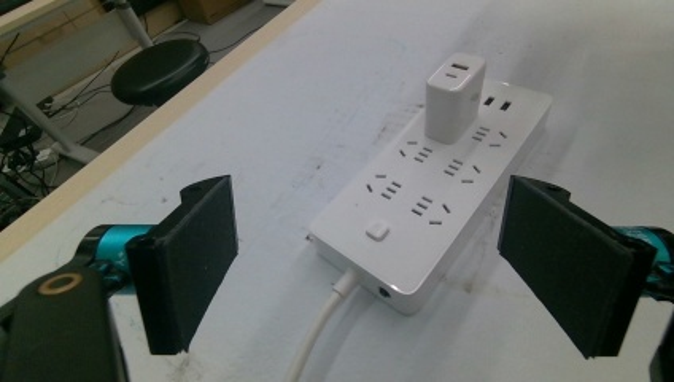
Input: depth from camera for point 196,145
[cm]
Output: About 37.3 centimeters.
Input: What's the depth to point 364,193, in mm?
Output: About 251 millimeters.
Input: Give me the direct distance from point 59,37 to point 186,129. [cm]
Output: About 169.2 centimeters.
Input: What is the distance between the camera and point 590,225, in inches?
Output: About 2.9 inches.
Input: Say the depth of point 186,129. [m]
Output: About 0.396 meters.
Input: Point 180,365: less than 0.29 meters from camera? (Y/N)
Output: Y.
